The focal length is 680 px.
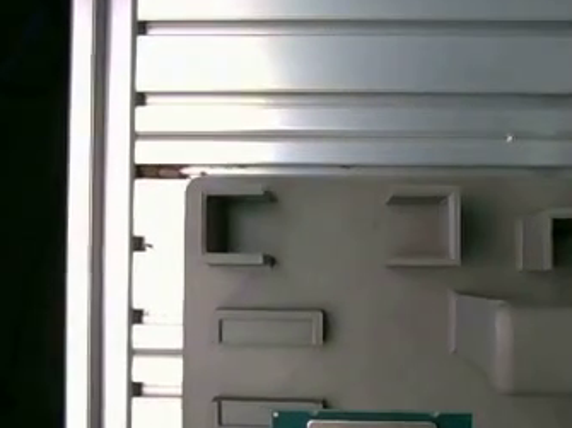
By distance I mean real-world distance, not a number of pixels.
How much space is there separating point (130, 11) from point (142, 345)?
0.606 ft

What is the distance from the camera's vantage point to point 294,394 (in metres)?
0.353

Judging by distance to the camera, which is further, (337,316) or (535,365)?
(337,316)

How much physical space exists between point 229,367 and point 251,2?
19.9cm

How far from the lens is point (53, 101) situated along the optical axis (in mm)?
1242

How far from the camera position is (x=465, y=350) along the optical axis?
1.050 ft

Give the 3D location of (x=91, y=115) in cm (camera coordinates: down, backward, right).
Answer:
(-5.4, -38.1, -10.7)

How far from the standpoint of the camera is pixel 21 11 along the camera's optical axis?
1258mm

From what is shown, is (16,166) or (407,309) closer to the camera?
(407,309)

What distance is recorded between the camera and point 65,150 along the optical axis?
4.052ft

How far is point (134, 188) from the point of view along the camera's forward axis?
1.242 feet

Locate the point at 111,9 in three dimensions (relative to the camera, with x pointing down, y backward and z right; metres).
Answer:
(-0.115, -0.392, -0.098)

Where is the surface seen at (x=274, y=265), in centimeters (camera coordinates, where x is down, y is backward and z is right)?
(2.7, -36.1, -0.6)

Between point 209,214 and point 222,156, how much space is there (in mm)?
52

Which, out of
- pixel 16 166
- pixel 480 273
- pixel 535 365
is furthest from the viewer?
pixel 16 166

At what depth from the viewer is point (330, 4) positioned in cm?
37.6

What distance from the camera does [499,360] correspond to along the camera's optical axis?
0.709ft

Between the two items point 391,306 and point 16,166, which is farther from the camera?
point 16,166

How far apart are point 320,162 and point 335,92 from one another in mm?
39

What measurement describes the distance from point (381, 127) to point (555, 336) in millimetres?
183

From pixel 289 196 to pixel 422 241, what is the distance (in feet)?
0.244

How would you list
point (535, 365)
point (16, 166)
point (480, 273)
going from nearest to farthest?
point (535, 365) → point (480, 273) → point (16, 166)

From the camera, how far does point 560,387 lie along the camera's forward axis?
8.29 inches
